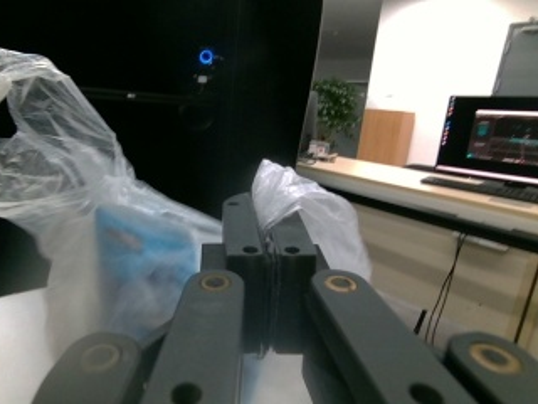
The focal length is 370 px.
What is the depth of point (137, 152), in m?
1.719
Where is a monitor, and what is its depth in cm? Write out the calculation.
Pixel: (510, 142)
Edges: (507, 184), (511, 97)
Span in pixels = √((511 − 507)² + (184 − 97)²) = 87 px
Real span ≈ 36.4 cm
Distance from the camera = focal length × real span ÷ span in pixels = 370 × 36.4 ÷ 87 = 154.8 cm
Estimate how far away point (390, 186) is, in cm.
155.5
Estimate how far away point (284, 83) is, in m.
1.690
